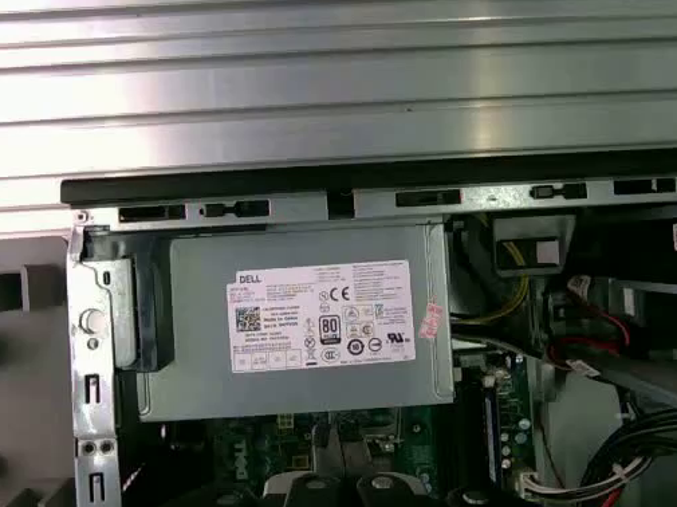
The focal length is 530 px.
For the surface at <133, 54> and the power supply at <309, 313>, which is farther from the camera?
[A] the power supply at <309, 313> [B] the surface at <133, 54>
[B]
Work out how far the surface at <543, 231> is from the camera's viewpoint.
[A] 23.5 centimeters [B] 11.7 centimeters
[A]
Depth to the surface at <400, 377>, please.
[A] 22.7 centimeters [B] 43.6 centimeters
[A]
